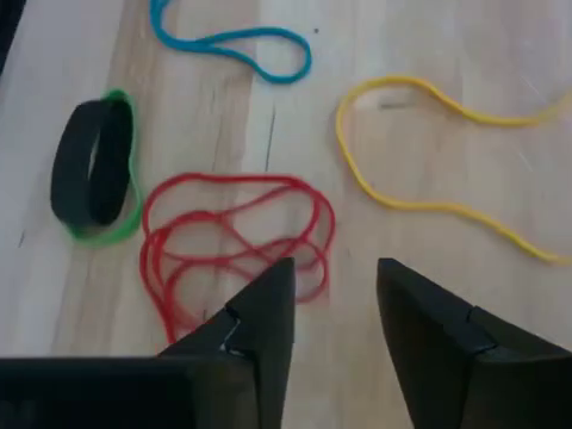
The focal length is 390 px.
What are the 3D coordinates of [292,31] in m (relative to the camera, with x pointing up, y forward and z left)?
(0.084, 0.177, -0.003)

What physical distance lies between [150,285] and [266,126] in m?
0.080

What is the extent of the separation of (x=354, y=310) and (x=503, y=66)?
0.114 m

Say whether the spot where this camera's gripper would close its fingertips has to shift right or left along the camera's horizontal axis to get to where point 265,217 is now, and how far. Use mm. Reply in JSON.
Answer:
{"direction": "left", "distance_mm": 25}

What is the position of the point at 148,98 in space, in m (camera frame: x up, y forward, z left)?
(0.055, 0.185, 0.064)

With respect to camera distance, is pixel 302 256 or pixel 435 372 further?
pixel 302 256

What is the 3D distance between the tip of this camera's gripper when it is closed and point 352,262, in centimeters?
3.4

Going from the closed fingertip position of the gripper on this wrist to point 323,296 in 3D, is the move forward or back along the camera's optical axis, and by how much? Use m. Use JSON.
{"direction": "forward", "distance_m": 0.032}

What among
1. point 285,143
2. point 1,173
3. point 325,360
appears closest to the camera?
point 325,360

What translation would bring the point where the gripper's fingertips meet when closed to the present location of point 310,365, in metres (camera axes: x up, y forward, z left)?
(-0.034, 0.026, 0.008)

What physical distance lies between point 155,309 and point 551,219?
0.149m

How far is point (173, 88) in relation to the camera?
184 mm

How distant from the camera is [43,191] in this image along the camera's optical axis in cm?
18.2

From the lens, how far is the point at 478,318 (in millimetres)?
70

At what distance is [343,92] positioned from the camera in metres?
0.163

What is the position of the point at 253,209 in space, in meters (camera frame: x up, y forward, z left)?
(0.002, 0.156, 0.013)

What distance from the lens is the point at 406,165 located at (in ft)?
0.484

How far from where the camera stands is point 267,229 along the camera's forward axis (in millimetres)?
152

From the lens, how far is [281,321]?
73mm

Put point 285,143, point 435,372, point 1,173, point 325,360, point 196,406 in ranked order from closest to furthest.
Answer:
1. point 196,406
2. point 435,372
3. point 325,360
4. point 285,143
5. point 1,173

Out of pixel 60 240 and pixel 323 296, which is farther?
pixel 60 240

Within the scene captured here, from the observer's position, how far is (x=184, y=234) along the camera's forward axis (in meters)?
0.160

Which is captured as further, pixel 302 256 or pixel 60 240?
pixel 60 240

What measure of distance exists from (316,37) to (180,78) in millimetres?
66

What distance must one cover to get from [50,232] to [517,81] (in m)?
0.205

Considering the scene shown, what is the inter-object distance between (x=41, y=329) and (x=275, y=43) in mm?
158

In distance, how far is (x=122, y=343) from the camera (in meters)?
0.152
